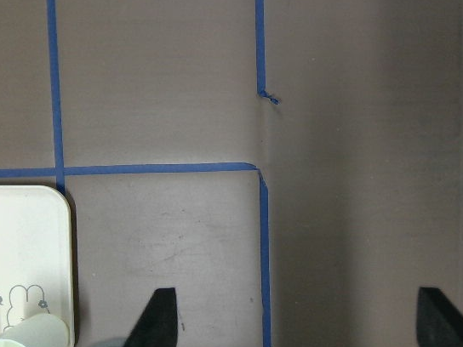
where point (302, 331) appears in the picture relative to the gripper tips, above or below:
below
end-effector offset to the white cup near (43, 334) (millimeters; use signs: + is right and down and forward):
(-260, 168, 247)
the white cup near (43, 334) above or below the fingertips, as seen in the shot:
below
